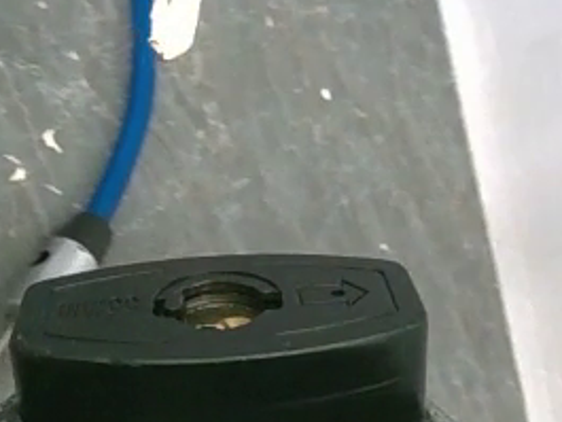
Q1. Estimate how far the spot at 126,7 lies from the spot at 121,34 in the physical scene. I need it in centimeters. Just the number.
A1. 1.6

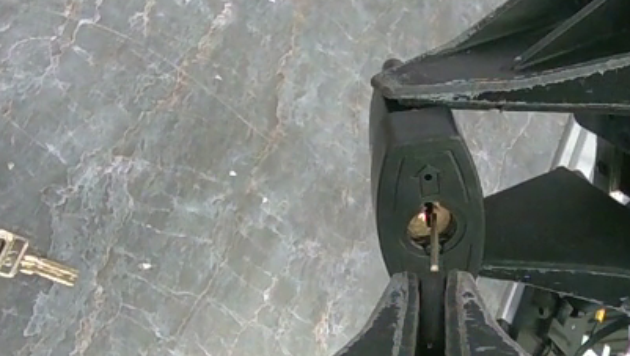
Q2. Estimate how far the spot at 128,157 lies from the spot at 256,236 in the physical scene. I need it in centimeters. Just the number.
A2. 8.0

